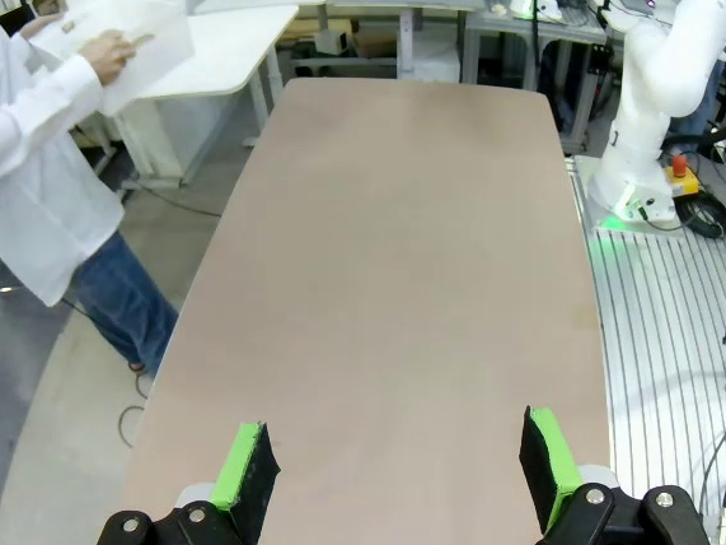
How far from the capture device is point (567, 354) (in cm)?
57.0

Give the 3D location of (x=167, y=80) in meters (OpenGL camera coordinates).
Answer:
(-0.545, 0.543, -1.143)

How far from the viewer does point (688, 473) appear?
56.1cm

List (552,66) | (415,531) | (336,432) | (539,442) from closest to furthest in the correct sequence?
(539,442) < (415,531) < (336,432) < (552,66)

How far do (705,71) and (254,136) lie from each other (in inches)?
93.54

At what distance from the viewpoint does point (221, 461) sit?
50.5cm

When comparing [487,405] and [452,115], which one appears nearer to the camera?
[487,405]

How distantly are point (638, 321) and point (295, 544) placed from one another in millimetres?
690

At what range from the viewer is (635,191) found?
85.3cm

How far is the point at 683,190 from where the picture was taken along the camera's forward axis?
35.44 inches

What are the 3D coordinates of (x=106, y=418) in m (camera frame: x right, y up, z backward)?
(-0.938, -0.527, -1.448)

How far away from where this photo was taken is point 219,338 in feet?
2.020

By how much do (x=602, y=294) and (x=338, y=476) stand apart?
1.940 ft

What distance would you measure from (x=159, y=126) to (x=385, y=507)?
218.4 centimetres

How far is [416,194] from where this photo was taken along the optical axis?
770 millimetres

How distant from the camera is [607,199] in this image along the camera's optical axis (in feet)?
2.977

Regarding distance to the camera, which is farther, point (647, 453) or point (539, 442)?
point (647, 453)

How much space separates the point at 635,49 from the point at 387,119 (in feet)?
1.697

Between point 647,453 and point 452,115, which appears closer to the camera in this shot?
point 647,453

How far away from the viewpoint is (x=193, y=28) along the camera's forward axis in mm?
1391

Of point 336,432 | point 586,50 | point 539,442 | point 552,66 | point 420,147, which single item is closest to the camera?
point 539,442

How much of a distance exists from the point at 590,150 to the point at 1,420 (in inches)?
119.62

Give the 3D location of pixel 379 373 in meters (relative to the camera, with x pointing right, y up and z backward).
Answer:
(0.021, -0.127, -0.571)
